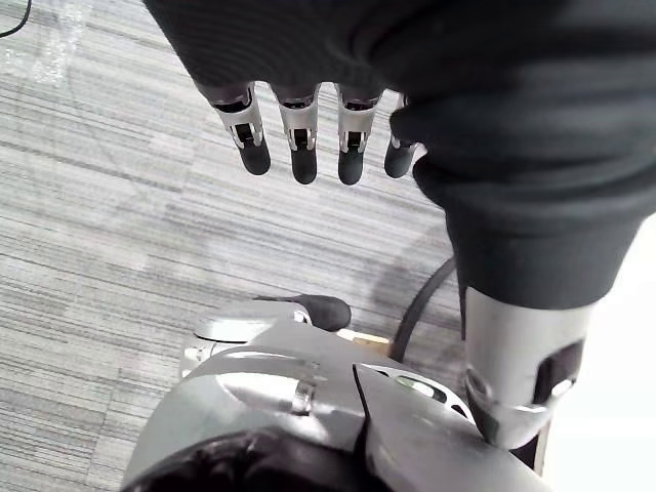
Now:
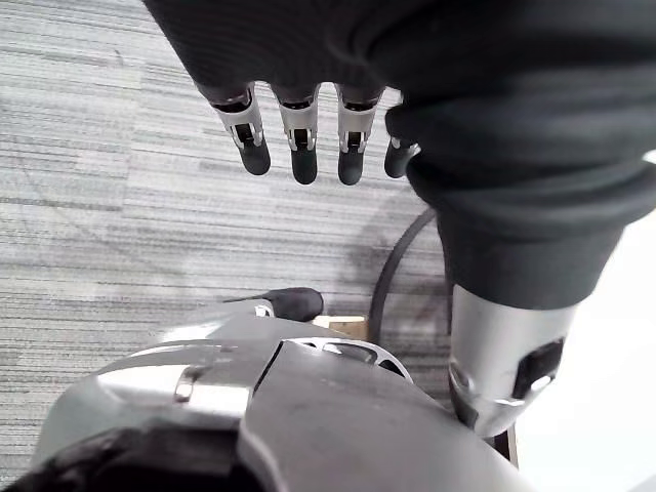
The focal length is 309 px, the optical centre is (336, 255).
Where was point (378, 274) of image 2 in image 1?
[410, 300]
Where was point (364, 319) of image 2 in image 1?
[388, 341]
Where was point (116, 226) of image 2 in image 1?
[174, 206]
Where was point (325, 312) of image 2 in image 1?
[351, 326]
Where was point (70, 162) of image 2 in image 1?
[144, 141]
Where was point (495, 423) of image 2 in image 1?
on the gripper
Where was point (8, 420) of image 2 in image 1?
[44, 365]
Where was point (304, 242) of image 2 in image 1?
[343, 253]
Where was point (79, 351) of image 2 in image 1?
[119, 314]
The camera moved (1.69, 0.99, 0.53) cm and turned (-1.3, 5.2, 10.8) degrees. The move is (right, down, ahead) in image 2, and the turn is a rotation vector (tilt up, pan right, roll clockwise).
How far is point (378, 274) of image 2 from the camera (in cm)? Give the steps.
In image 1: (410, 300)
Lens distortion: small
Corrected for the turn = (410, 300) rotated by (1.3, -5.2, -10.8) degrees = (387, 280)
Shift in x = 387 - 378 = 9 px, too small to triangulate
Depth by eye ~ 59.5 cm
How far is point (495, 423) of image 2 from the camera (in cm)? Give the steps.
In image 1: it moves with the camera, so can't triangulate
Depth by eye ~ 8.5 cm
